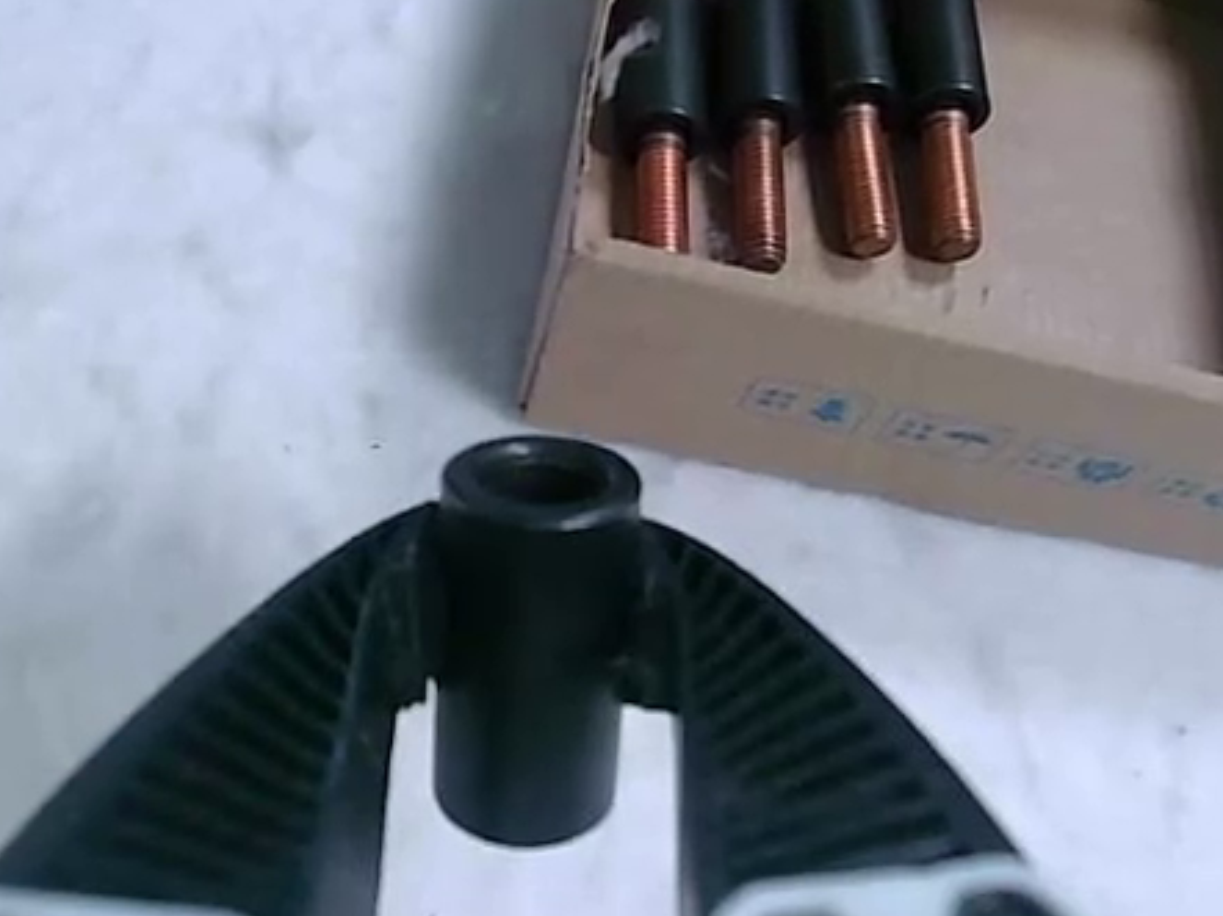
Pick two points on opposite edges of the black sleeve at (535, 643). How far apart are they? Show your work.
Actual size ≈ 2.0 cm
Opposite edges: (441, 643), (637, 643)
Apparent size = 637 - 441 = 196 px
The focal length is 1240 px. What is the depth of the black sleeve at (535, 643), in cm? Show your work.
Distance = focal length · actual size / apparent size = 1240 · 2.0 / 196 = 12.7 cm
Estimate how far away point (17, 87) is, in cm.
23.0
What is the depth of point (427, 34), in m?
0.254
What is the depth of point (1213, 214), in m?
0.261
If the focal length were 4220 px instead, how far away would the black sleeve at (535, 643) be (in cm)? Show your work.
Distance = focal length · actual size / apparent size = 4220 · 2.0 / 196 = 43.1 cm
